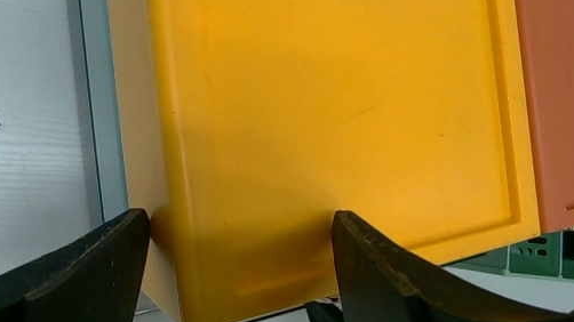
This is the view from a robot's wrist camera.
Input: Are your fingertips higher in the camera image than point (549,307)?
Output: Yes.
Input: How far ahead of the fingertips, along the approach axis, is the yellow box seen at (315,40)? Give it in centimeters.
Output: Approx. 4.4cm.
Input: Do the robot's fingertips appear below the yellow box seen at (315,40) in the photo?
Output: Yes.
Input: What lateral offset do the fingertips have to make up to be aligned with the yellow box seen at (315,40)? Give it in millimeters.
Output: 25mm to the right, roughly.
